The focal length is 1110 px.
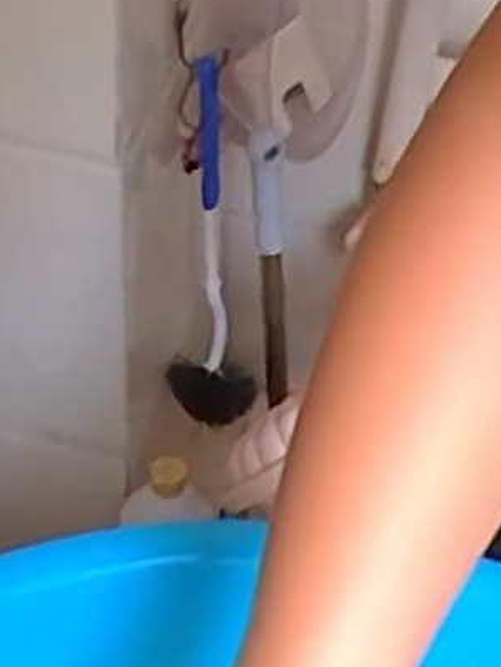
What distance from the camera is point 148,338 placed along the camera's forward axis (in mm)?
1007

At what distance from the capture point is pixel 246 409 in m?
1.048

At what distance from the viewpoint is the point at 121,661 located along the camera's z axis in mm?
521

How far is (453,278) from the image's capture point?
1.011 ft

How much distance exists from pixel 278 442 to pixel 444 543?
16.15 inches

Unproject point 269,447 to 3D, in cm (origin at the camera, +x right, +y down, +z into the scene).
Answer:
(1.3, 7.6, 73.2)

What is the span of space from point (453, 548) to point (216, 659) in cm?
25.3

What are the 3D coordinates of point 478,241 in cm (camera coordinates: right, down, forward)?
(6.2, -2.5, 30.3)

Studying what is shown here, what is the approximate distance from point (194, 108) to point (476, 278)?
62.0 cm

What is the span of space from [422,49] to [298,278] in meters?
0.328

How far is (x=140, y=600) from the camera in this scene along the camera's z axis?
52.1 centimetres

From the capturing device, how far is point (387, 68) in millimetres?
1061

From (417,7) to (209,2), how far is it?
0.171 metres

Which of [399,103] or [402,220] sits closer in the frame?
[402,220]

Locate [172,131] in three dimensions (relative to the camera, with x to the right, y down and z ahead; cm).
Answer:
(-6.1, -15.8, 88.3)

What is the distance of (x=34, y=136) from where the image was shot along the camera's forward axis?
74.2 centimetres

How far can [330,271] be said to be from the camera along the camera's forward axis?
121.0 centimetres

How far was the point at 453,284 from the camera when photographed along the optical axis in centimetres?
30.8

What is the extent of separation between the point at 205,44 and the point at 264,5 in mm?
61
